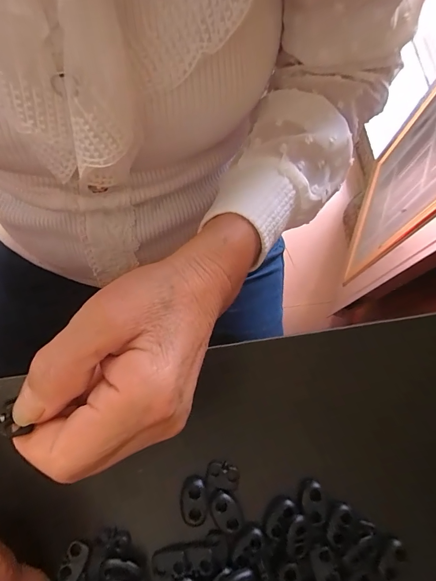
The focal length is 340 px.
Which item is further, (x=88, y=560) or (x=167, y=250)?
(x=167, y=250)

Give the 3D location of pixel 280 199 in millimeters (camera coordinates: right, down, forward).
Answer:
(39, -57, 209)

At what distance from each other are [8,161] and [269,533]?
0.280 metres

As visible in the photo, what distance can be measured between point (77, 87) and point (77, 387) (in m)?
0.142

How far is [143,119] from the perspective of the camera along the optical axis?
8.25 inches

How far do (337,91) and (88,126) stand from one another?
16.7 cm

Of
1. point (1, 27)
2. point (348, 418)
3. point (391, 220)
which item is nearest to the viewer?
point (1, 27)

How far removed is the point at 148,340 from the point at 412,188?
0.706 metres

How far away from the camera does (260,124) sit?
0.789ft

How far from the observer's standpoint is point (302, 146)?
8.47 inches

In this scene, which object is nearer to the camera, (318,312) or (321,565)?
(321,565)

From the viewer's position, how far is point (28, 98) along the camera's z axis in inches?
6.73

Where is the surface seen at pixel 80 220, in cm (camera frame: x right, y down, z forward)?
(-12.1, -6.2, 29.6)

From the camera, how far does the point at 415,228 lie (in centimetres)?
54.8

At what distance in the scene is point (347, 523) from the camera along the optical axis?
178 millimetres

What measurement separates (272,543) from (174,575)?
0.172 feet

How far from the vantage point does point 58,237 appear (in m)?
0.312

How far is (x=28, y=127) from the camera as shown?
18.1 cm

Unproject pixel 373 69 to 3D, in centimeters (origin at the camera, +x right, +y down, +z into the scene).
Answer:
(10.8, -15.3, 23.2)

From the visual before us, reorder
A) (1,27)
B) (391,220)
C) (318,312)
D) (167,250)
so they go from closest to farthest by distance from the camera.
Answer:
(1,27) < (167,250) < (391,220) < (318,312)

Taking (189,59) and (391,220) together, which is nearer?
(189,59)

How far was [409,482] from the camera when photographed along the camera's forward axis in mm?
471

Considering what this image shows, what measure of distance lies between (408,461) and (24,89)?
58.8cm
